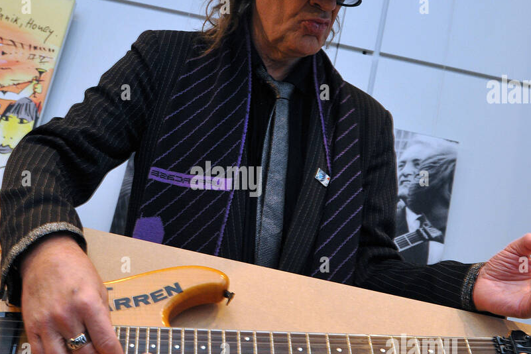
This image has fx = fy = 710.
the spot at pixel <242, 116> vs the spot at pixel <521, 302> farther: spot at pixel <242, 116>
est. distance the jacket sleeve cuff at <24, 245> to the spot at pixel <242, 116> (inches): 18.9
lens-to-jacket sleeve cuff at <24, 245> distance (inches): 32.9
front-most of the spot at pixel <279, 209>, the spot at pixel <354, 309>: spot at pixel <354, 309>
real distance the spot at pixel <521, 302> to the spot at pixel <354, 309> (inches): 8.7
